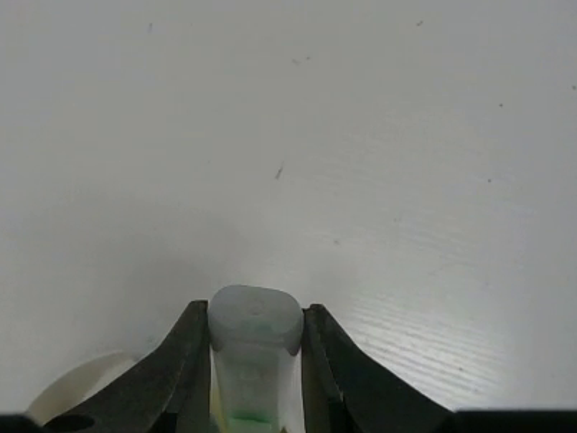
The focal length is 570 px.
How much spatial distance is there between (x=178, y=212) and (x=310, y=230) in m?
0.084

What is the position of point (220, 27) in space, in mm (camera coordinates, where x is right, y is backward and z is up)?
(-46, -379, 126)

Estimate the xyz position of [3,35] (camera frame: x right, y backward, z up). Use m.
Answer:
(-0.198, -0.386, 0.126)

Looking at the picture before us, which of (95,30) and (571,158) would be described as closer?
(571,158)

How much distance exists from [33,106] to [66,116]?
0.99 inches

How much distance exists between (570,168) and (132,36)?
0.294 meters

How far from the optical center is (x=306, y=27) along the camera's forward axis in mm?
376

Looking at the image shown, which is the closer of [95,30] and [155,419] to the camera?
[155,419]

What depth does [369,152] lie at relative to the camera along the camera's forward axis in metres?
0.358

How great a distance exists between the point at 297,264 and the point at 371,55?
0.471 feet

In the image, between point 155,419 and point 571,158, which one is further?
point 571,158

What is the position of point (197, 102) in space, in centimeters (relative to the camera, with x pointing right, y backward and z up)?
(-6.0, -37.0, 7.4)

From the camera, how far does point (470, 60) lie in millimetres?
365

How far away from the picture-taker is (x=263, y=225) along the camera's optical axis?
35.2 cm

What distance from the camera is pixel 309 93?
1.204 feet

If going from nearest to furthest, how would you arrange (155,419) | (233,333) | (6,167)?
(155,419), (233,333), (6,167)

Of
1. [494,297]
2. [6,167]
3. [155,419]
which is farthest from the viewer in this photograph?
[6,167]

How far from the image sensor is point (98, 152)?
36.7cm

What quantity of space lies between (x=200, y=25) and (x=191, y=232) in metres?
0.141

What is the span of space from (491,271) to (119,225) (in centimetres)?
23.1

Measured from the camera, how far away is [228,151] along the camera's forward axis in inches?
14.27

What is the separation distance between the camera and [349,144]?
359 millimetres

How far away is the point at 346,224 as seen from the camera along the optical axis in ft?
1.148
